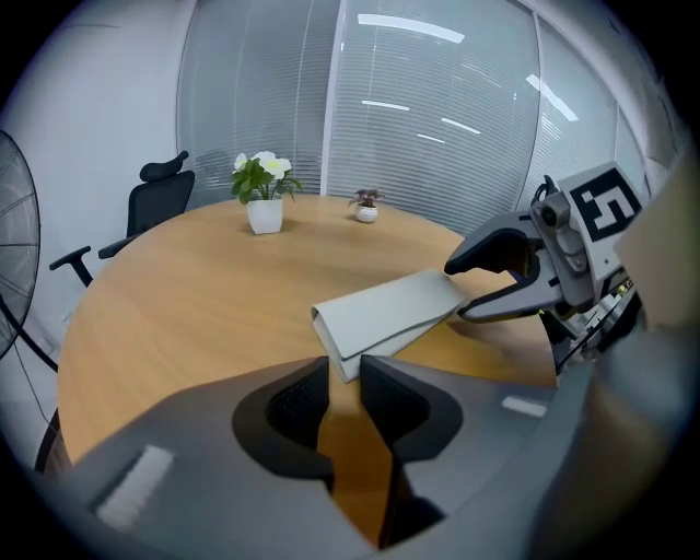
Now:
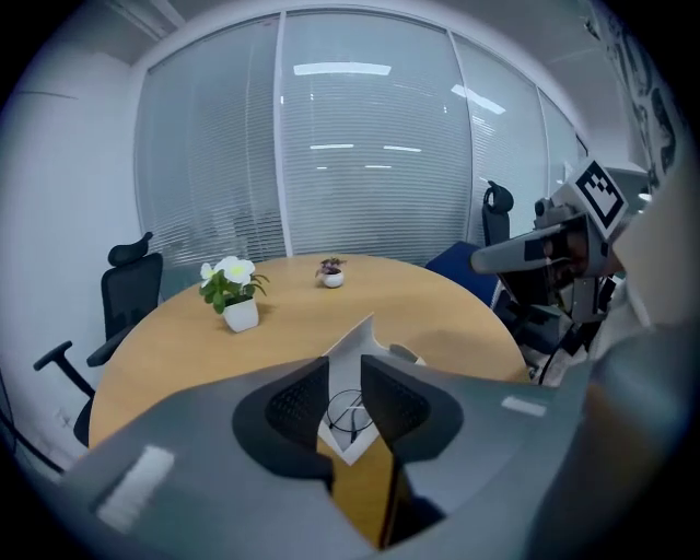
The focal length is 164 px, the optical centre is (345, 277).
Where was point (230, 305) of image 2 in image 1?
[256, 200]
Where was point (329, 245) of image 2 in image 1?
hidden
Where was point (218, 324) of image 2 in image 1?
[238, 226]
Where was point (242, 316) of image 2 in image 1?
[266, 218]
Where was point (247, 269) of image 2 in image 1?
[283, 166]
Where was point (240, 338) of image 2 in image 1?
[259, 240]
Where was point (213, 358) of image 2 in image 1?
[224, 249]
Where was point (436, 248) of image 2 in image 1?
[477, 226]
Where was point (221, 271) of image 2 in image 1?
[256, 160]
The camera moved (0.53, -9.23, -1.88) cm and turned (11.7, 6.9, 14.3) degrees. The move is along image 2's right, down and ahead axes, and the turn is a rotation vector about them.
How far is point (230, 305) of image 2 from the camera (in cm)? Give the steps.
Same point in image 1: (256, 200)
Lens distortion: too large to triangulate
Depth ≈ 27.2 cm
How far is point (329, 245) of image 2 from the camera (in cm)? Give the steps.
Same point in image 1: hidden, so can't triangulate
Depth ≈ 88.2 cm
